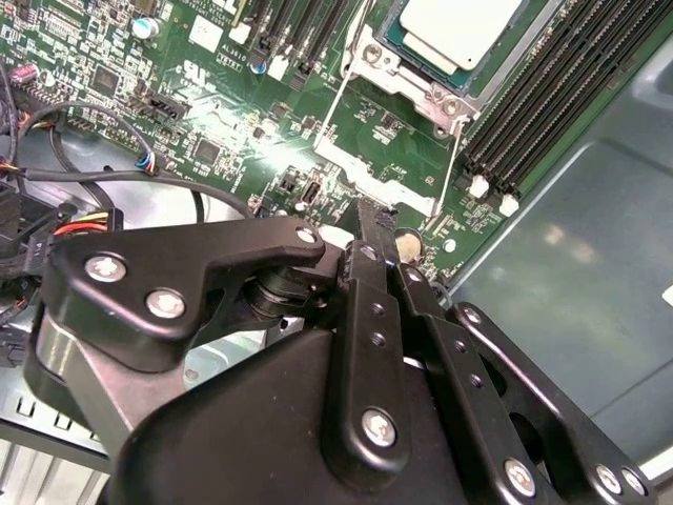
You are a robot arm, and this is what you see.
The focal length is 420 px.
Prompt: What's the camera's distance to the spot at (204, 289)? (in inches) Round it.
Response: 3

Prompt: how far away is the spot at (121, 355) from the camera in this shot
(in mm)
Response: 66

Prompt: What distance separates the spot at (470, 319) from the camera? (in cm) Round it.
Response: 12

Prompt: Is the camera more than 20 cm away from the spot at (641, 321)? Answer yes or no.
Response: no

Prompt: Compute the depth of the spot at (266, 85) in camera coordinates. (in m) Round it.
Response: 0.21

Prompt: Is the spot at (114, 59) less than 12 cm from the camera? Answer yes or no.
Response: no

